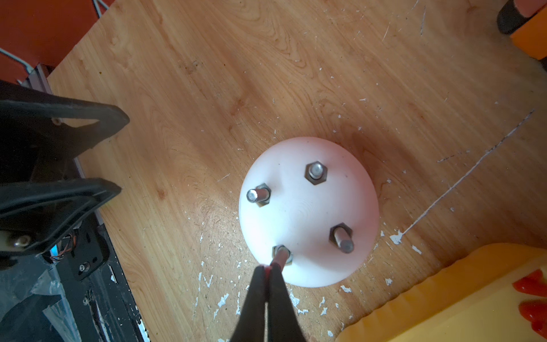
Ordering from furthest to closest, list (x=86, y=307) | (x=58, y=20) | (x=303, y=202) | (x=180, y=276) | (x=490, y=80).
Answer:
(x=58, y=20), (x=86, y=307), (x=180, y=276), (x=490, y=80), (x=303, y=202)

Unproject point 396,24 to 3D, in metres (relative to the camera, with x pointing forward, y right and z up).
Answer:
(0.229, 0.155, 0.158)

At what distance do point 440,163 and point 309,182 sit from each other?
17.9 centimetres

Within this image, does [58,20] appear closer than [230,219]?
No

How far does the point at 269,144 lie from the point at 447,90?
8.14 inches

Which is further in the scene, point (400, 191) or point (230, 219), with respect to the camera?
point (230, 219)

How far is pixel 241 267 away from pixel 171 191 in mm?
145

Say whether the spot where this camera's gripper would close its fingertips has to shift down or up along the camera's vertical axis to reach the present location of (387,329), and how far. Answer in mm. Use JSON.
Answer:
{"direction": "down", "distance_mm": 76}

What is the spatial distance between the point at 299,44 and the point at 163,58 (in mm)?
224

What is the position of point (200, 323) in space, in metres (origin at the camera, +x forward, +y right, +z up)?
(0.256, -0.090, -0.196)

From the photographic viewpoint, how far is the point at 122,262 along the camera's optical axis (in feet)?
0.972

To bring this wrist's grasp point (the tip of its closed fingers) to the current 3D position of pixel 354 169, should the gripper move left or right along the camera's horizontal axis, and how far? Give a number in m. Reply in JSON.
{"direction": "right", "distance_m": 0.061}

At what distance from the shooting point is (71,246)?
1.033ft

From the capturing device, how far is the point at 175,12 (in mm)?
318

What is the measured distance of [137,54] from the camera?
0.332 metres

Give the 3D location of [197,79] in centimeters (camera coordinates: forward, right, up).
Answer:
(29.4, -10.8, 12.5)

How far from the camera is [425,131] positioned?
0.693 ft

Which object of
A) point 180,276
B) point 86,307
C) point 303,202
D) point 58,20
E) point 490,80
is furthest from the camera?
point 58,20

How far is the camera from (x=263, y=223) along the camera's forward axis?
0.127 meters

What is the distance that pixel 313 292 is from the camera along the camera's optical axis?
224 millimetres

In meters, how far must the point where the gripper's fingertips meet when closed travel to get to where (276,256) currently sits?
0.019

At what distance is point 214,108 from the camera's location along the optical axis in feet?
0.923

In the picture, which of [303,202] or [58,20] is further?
[58,20]

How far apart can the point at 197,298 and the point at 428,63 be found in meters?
0.395

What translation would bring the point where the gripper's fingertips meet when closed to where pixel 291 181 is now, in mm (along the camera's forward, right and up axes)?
(30, 15, 42)

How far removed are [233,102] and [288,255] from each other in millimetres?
218

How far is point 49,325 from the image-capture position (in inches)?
12.61
